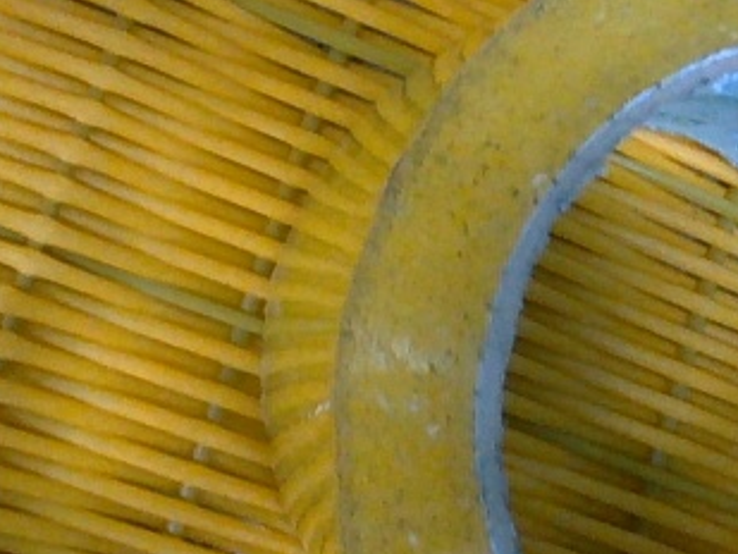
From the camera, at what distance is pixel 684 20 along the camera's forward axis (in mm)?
100

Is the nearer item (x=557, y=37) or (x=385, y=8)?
(x=557, y=37)

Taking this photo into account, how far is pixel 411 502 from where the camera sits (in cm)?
9.5

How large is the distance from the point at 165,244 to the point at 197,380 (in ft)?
0.067

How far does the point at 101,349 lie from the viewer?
0.135m

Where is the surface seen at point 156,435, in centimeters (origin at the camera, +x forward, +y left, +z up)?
(13.9, 3.1, -2.3)

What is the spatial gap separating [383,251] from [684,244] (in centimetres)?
8.4

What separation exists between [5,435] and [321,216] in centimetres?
5.4

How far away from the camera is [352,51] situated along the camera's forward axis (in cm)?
14.4

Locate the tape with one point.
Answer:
(471,130)

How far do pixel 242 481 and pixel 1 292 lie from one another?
0.044 metres

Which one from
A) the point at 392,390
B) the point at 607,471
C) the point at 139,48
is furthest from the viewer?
the point at 607,471

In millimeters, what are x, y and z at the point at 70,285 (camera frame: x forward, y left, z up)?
(132, 42, -1)

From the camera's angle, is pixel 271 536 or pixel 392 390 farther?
pixel 271 536

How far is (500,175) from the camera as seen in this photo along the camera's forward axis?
9.6 centimetres

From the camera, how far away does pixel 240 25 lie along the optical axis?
0.140 meters

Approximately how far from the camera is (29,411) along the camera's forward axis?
132mm

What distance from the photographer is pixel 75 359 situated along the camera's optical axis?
133 millimetres
